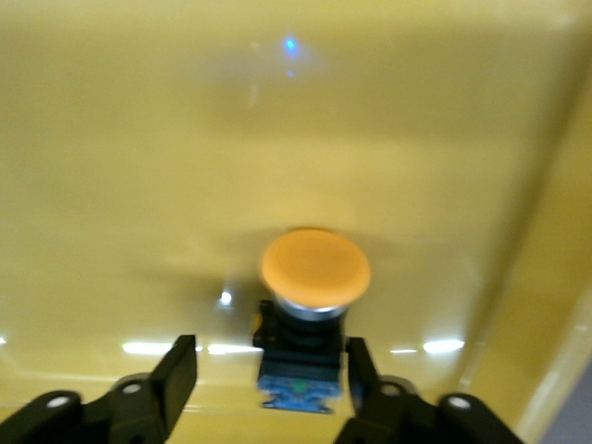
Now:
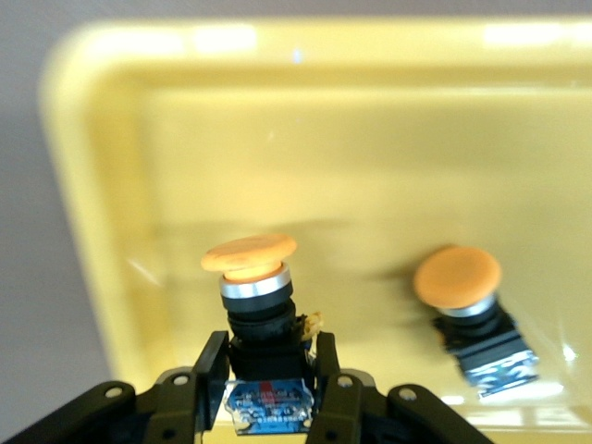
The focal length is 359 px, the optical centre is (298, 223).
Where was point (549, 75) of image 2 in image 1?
out of view
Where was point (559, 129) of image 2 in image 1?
[321, 36]
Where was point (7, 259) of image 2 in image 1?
out of view
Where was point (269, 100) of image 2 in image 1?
out of view
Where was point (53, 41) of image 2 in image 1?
out of view
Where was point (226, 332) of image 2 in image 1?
on the gripper
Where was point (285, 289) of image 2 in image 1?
moved
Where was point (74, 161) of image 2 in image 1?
out of view
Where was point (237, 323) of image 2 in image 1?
moved
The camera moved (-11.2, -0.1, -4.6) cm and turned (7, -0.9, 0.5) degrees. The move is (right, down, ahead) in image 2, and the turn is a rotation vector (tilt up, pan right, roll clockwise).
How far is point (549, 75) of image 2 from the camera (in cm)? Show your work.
Match in image 1: out of view, so can't triangulate
Estimated depth ≈ 14.8 cm
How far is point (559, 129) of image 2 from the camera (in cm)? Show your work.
Match in image 1: (321, 36)
Lens distortion: small
With the camera's turn undone = (321, 36) rotated by (-7, 0.9, -0.5) degrees = (324, 88)
Disparity in x = 324 − 559 = -235 px
Pixels from centre = 324 − 298 = 26 px
Depth = (focal length × move right − pixels from centre × move ahead) ÷ disparity = (359 × (-11.2) − 26 × (-4.6)) ÷ (-235) = (-4020.8 − (-119.6)) ÷ (-235) = -3901.2 ÷ (-235) = 16.6 cm
